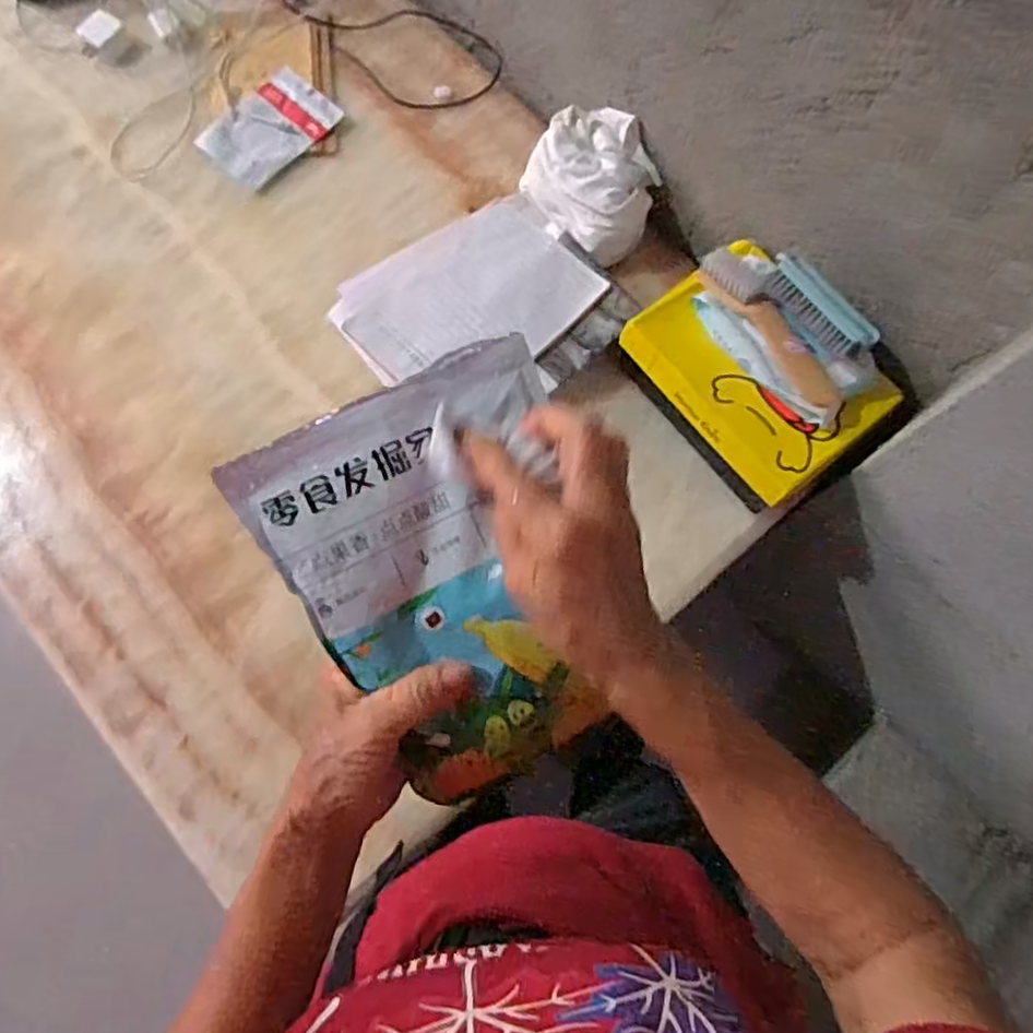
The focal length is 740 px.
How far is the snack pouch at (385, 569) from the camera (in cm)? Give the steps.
Opposite edges: (361, 398), (538, 755)
Real span across the line of sight: about 21.0 cm
Apparent span = sqrt((538 - 361)^2 + (755 - 398)^2) = 398 px
Depth = focal length * real span / apparent span = 740 * 21.0 / 398 = 39.0 cm
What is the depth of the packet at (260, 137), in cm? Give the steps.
Opposite edges: (219, 170), (316, 89)
Real span across the line of sight: about 16.6 cm
Apparent span = sqrt((316 - 219)^2 + (170 - 89)^2) = 126 px
Depth = focal length * real span / apparent span = 740 * 16.6 / 126 = 97.5 cm
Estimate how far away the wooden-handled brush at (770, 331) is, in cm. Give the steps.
Opposite edges: (706, 257), (841, 407)
Real span across the line of sight: about 21.2 cm
Apparent span = sqrt((841 - 706)^2 + (407 - 257)^2) = 202 px
Depth = focal length * real span / apparent span = 740 * 21.2 / 202 = 77.7 cm
